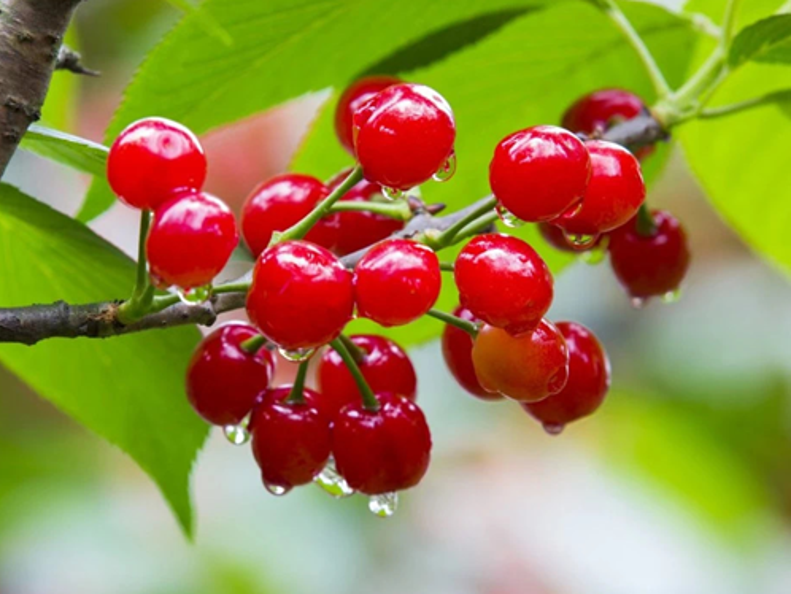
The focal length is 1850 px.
Prompt: How far off is the green stem near <356, 374> from the red cherry near <577, 381>? (Unit: inches)
Response: 1.5

Prompt: Based on this photo, what's the distance between the green leaf near <67, 369> and the cluster of cherries near <394, 278>? (Unit: inches)
Response: 3.5

Prompt: Find the depth of the cherry stem near <320, 208>. (Unit: inches)
Response: 9.6

Prompt: Next, the distance between the cherry near <300, 296> and the cherry stem near <320, 208>. (Unit: inches)
Response: 0.5

